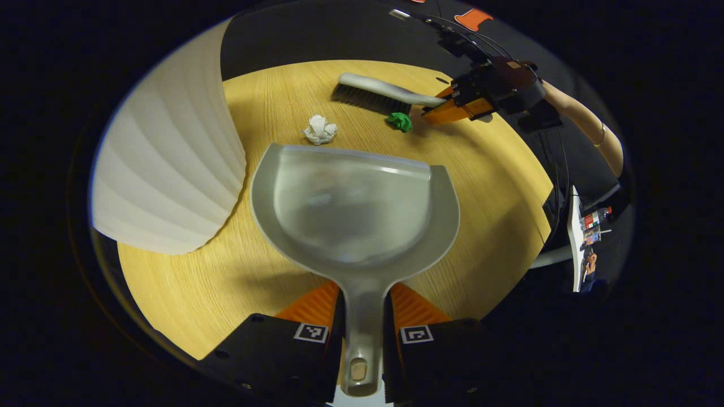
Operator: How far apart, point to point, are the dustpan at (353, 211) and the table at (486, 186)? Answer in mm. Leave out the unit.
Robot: 234
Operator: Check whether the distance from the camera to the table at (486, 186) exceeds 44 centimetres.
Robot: No
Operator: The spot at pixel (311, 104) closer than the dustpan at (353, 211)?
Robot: No
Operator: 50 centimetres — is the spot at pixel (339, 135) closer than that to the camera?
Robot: Yes
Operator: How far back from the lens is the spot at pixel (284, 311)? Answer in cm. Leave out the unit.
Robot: 8
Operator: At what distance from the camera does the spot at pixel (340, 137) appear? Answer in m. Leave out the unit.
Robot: 0.23
